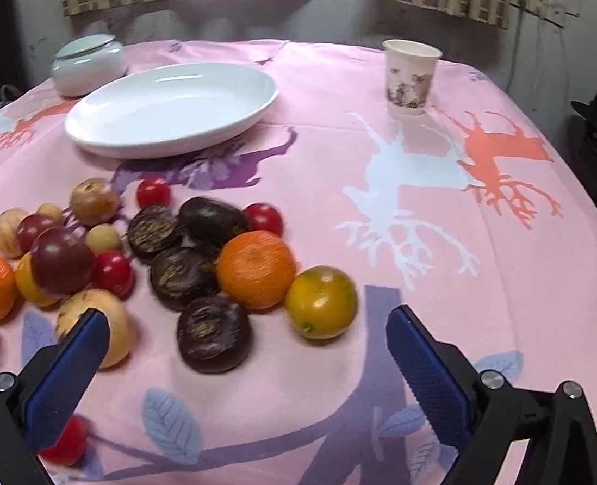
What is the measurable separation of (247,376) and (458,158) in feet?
0.942

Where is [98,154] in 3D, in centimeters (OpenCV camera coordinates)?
(-19.1, -8.4, 27.2)

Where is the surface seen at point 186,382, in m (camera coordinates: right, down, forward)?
(-0.056, 0.075, 0.158)

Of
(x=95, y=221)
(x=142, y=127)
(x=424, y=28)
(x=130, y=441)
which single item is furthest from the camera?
(x=424, y=28)

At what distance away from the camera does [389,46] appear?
33.9cm

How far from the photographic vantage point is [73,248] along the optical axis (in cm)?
14.9

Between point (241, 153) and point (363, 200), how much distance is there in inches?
4.98

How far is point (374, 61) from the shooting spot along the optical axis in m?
0.521

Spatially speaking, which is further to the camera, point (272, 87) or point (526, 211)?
point (272, 87)

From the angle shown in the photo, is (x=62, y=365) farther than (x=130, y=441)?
No

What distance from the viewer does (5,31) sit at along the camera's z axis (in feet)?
2.615

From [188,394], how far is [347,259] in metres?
0.131

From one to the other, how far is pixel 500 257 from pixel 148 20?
1269 mm

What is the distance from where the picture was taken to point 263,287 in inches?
7.02

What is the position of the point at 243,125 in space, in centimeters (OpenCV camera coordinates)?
(-5.0, -11.0, 29.8)

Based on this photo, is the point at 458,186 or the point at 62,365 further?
the point at 458,186

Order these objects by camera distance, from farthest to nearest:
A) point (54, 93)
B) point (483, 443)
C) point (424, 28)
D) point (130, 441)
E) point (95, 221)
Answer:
point (424, 28), point (54, 93), point (95, 221), point (130, 441), point (483, 443)

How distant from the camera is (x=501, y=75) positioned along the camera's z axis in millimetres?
908

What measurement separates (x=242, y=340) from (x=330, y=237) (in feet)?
0.344

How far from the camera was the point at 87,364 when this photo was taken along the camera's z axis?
84 millimetres

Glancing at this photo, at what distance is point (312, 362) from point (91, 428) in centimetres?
12.5

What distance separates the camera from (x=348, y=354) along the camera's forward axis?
177 millimetres

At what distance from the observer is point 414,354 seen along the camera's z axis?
9.6cm
